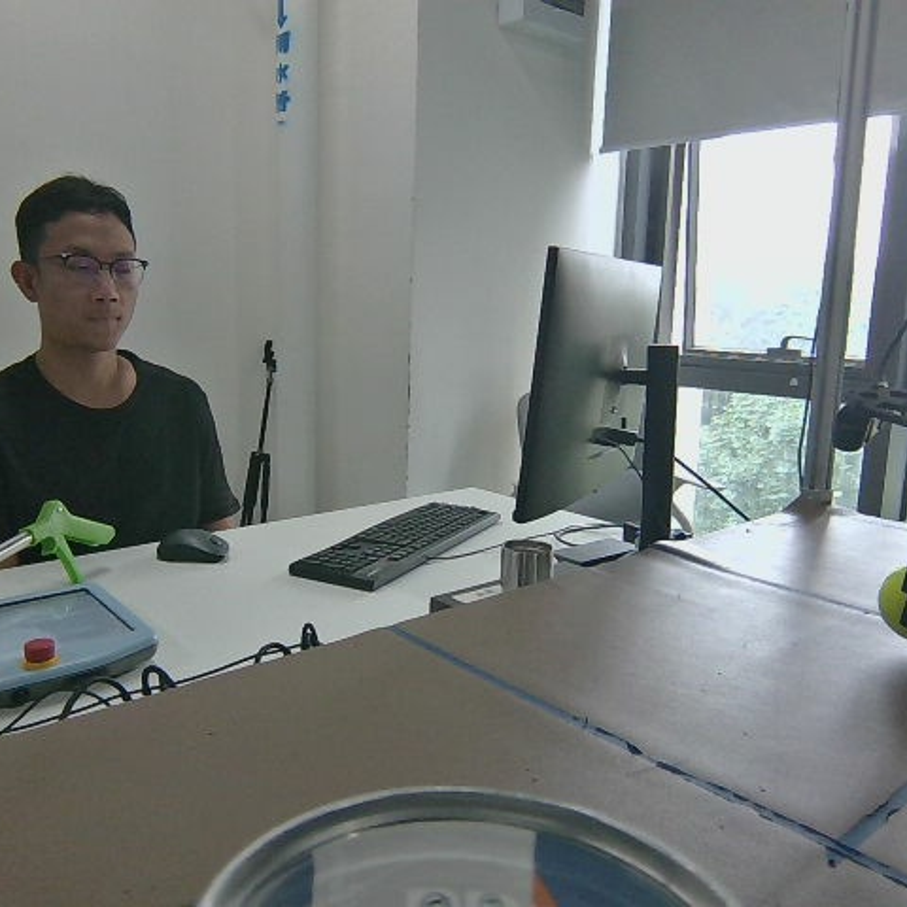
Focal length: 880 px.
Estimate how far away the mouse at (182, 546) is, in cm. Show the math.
Actual size ~ 9.9 cm
Opposite edges: (159, 546), (227, 546)
Apparent size = 227 - 159 = 68 px
Depth = focal length * actual size / apparent size = 880 * 9.9 / 68 = 128.1 cm
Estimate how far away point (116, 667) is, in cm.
90.1
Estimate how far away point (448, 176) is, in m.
2.419
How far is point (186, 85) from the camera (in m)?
2.589
